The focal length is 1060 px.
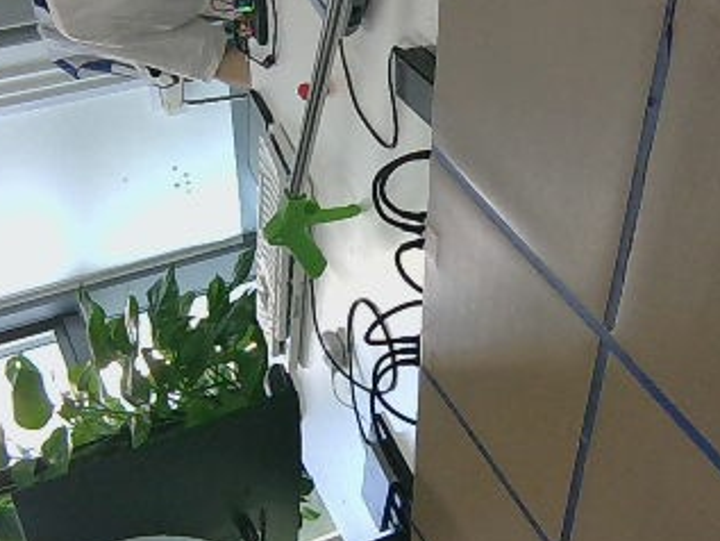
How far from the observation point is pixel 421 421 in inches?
40.19

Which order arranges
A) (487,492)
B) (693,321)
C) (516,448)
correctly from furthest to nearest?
(487,492) > (516,448) > (693,321)

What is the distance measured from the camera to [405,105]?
40.45 inches

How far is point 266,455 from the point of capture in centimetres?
122.7

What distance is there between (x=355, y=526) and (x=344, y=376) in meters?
0.32

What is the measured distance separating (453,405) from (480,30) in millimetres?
369

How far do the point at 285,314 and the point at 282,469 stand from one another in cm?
37.0

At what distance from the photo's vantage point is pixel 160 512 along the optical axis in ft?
3.94

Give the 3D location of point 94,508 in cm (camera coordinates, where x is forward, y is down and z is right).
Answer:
(115.2, 25.4, -28.4)

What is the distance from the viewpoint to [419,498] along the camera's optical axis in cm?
109.3

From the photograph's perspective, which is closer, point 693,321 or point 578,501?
point 693,321

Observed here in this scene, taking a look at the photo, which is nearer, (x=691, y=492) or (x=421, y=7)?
(x=691, y=492)

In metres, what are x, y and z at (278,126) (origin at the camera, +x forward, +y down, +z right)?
(1.432, -0.195, -0.110)

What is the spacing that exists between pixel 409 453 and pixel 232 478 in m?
0.21

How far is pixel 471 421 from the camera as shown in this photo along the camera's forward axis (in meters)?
0.91

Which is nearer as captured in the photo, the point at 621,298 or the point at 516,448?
the point at 621,298

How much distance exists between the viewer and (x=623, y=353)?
2.146 ft

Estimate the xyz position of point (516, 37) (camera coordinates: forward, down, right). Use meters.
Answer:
(0.665, -0.148, 0.100)

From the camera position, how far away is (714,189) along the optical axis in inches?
20.81

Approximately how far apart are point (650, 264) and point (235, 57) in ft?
4.13

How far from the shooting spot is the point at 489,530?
3.090 ft

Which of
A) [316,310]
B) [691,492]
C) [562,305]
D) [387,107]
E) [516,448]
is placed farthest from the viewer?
[316,310]

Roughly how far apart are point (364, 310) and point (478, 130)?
591 mm
